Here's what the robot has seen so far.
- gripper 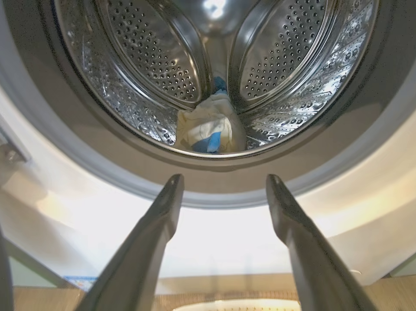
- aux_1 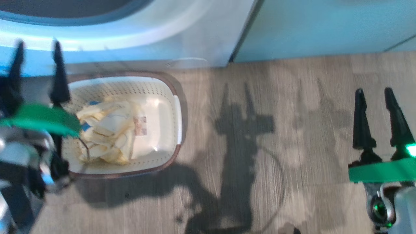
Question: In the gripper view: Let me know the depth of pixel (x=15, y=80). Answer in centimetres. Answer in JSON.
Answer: {"answer_cm": 16.0}

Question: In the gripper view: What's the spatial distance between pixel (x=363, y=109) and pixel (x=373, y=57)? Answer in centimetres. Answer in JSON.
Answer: {"answer_cm": 5.1}

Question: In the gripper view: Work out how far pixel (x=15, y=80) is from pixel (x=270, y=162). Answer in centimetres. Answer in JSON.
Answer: {"answer_cm": 25.1}

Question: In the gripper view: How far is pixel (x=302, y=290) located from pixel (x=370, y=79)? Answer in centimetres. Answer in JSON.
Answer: {"answer_cm": 21.1}

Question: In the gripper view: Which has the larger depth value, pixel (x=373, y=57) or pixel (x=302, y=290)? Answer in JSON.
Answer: {"answer": "pixel (x=373, y=57)"}

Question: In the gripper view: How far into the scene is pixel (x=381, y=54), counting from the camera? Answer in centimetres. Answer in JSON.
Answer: {"answer_cm": 17.4}

